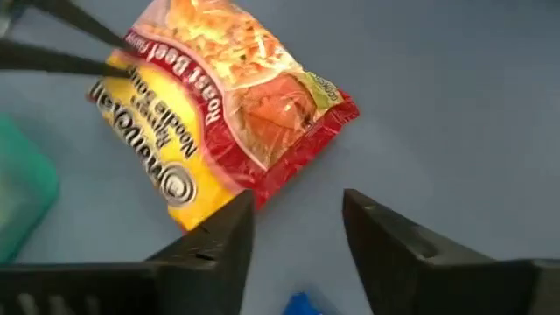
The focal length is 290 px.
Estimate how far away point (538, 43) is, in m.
0.134
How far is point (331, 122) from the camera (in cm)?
14.2
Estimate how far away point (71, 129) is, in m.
0.214
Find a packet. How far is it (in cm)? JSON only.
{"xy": [226, 117], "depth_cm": 13.8}
